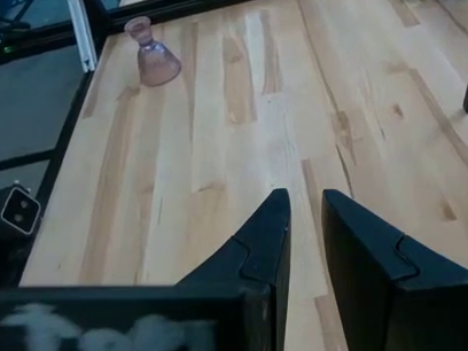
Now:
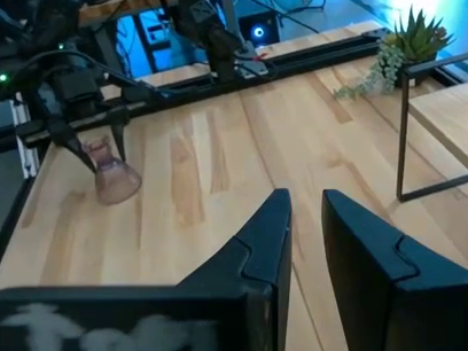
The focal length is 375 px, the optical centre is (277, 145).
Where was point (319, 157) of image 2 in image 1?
[379, 62]
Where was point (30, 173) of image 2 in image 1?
[89, 68]
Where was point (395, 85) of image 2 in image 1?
out of view
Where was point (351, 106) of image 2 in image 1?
[420, 8]
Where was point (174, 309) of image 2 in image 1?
on the gripper
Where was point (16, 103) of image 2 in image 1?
out of view
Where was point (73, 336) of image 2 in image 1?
on the gripper
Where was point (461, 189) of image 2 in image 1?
out of view
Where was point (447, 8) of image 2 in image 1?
out of view
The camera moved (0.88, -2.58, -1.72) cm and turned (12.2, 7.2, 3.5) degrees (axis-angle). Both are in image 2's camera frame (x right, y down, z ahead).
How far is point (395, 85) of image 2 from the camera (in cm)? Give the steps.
Same point in image 1: out of view, so can't triangulate
Depth ≈ 67.0 cm
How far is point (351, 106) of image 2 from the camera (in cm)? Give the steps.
Same point in image 1: (420, 8)
Lens distortion: small
With the camera's turn undone = (420, 8) rotated by (-12.2, -7.2, -3.5) degrees = (357, 90)
Shift in y = 90 − 106 = -16 px
Pixels from centre = 90 − 145 = -55 px
Depth = (focal length × move down − pixels from centre × move ahead) / shift = (375 × (-2.58) − (-55) × (-1.72)) / (-16) = (-967.5 − 94.6) / (-16) = -1062.1 / (-16) = 66.4 cm
